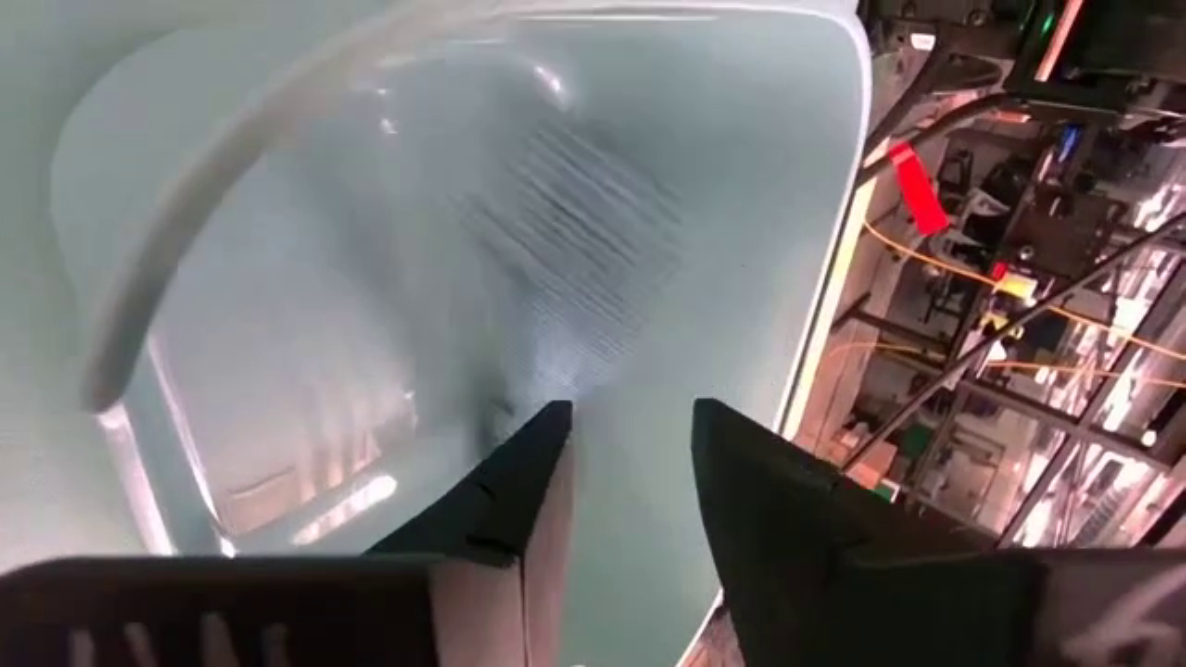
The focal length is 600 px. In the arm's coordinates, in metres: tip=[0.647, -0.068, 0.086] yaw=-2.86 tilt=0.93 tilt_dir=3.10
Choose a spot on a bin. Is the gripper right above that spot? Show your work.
Bin: at (369, 278)
Where the gripper would land: (413, 302)
Offset right in the picture ≈ -0.009 m
Offset up in the picture ≈ 0.010 m
Picture right, in the arm's axes = (cos(yaw), sin(yaw)) = (cos(-2.86), sin(-2.86)) = (-0.961, -0.278)
Picture up, in the arm's axes = (-sin(yaw), cos(yaw)) = (0.278, -0.961)
Move = offset right × picture right + offset up × picture up = -0.009 × (-0.961, -0.278) + 0.010 × (0.278, -0.961) = (0.011, -0.007) m
New position = tip + move = (0.647, -0.068) + (0.011, -0.007) = (0.658, -0.075) m
Distance to move = √(0.011² + (-0.007)²) = 0.013 m
Lined up (within 0.02 m)? 0.013 < 0.02, so yes
